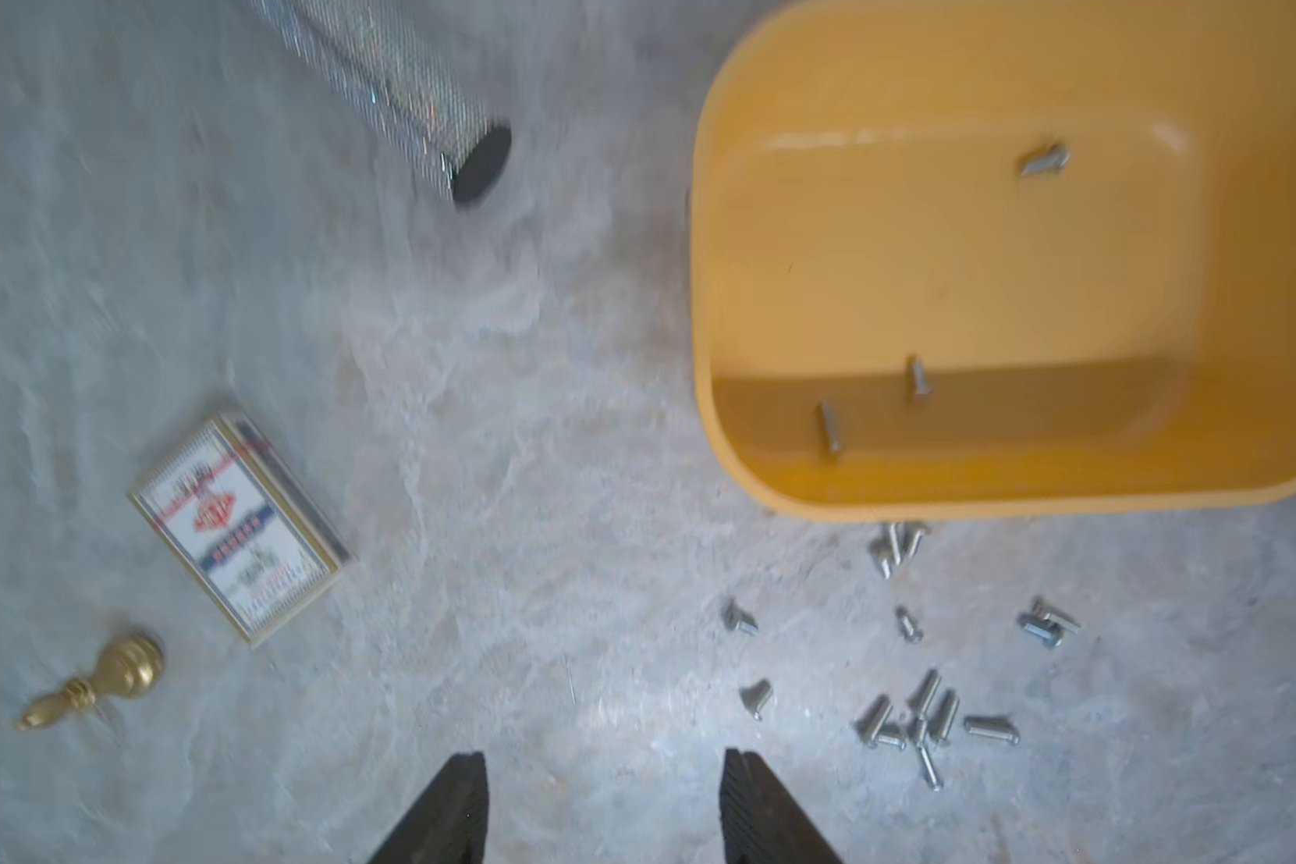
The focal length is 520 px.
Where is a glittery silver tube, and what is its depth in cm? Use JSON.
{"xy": [344, 31], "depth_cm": 19.6}
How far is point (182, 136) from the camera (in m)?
0.24
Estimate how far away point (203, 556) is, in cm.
24.1
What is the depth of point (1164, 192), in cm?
22.4
